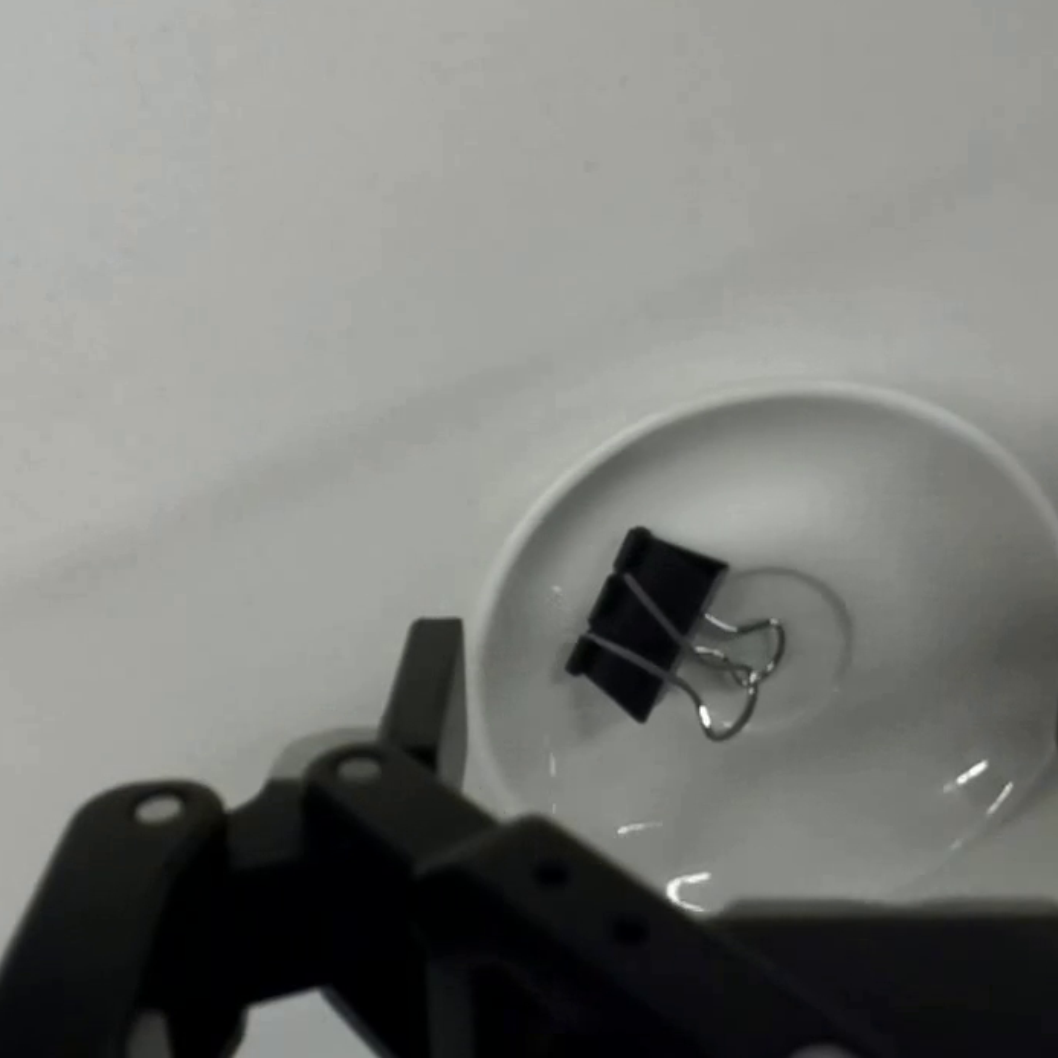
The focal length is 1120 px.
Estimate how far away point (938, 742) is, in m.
0.23
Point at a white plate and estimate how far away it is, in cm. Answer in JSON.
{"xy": [881, 529], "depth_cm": 21.4}
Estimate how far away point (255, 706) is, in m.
0.23
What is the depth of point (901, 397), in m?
0.20
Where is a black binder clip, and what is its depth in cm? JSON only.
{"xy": [657, 594], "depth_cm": 21.1}
